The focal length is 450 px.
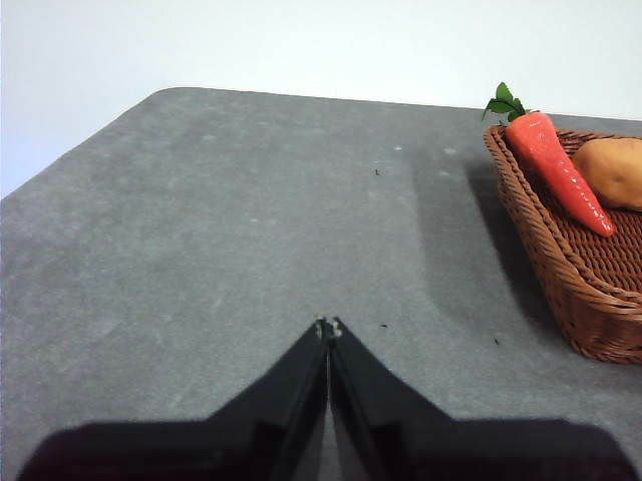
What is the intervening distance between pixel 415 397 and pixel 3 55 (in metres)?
0.862

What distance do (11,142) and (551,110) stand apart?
2.939 feet

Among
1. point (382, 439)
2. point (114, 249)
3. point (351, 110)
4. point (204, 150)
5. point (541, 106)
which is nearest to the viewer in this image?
point (382, 439)

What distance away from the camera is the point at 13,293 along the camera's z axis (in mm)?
309

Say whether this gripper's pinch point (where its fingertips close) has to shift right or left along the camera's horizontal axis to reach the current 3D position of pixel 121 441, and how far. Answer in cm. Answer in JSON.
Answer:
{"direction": "left", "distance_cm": 2.4}

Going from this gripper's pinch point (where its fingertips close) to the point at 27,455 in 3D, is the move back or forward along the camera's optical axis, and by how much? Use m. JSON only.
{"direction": "forward", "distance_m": 0.083}

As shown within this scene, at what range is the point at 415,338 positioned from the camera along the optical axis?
0.979ft

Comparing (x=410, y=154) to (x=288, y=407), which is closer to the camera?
(x=288, y=407)

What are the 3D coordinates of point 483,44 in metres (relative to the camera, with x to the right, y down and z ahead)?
(0.235, -0.300, 0.698)

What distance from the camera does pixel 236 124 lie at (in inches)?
24.28

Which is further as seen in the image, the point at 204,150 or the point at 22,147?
the point at 22,147

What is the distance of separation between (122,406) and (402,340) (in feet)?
0.550

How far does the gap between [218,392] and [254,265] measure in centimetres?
12.0

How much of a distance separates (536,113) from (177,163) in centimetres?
37.2

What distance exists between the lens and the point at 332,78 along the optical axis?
0.732m

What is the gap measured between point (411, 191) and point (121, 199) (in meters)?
0.284

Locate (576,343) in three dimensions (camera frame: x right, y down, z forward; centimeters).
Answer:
(15.8, 6.5, 29.2)

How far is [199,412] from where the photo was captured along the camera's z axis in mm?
241

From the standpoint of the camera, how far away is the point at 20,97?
0.734 m

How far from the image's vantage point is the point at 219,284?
1.086 feet

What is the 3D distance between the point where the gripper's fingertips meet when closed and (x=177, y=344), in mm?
177

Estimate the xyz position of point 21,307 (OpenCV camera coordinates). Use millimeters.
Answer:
(-200, 43, 298)

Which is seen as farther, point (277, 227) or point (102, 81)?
point (102, 81)

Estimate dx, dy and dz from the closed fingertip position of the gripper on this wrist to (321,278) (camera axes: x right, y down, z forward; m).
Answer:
(-0.005, 0.001, 0.212)

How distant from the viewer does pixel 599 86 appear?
0.723m

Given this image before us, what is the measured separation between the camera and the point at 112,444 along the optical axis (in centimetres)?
5.4

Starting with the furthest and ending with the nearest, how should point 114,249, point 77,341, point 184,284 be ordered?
point 114,249
point 184,284
point 77,341
